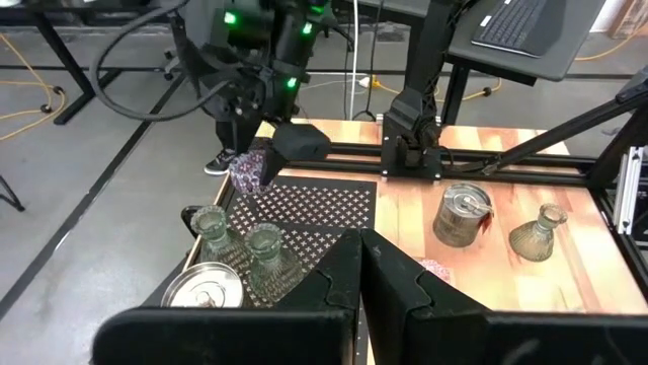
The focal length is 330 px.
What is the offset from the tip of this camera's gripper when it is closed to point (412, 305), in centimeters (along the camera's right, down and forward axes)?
(0.5, 0.3, -5.0)

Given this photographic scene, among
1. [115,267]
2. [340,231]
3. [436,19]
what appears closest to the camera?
[340,231]

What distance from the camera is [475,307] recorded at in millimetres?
59

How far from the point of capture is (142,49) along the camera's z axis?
297.8cm

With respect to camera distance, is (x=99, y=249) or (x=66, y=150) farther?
(x=66, y=150)

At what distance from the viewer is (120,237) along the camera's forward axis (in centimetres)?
161.2

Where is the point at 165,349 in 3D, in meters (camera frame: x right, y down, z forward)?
(-0.018, 0.018, 0.036)

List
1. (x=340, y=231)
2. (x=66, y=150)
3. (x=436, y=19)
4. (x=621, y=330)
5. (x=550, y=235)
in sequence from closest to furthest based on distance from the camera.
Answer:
(x=621, y=330) → (x=340, y=231) → (x=436, y=19) → (x=550, y=235) → (x=66, y=150)

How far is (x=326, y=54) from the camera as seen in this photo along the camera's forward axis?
2.765 metres

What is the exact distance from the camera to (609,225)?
590 millimetres

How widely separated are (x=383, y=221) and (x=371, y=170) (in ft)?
0.415

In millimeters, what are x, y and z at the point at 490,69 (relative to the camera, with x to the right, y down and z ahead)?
(451, -320, 896)

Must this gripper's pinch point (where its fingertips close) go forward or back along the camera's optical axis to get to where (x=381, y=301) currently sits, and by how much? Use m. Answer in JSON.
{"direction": "back", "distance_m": 0.034}

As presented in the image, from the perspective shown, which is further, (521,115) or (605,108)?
(521,115)

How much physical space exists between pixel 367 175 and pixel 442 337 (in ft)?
2.162

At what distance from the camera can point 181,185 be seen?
1831 millimetres

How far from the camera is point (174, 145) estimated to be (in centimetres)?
206.6

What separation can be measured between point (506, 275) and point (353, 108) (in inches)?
71.50

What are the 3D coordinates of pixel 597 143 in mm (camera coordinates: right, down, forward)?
(1394, -218, 1668)

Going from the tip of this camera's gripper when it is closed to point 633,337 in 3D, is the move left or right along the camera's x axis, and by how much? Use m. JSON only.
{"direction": "right", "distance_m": 0.023}

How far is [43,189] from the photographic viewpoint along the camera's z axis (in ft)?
6.107

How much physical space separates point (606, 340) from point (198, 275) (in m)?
0.334

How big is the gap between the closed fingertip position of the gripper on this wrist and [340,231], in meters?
0.344

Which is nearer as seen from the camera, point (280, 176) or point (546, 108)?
point (280, 176)

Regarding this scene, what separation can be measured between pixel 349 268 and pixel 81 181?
7.569 ft

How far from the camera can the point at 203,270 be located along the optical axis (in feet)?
1.064

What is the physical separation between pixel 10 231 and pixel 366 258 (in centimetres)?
228.6
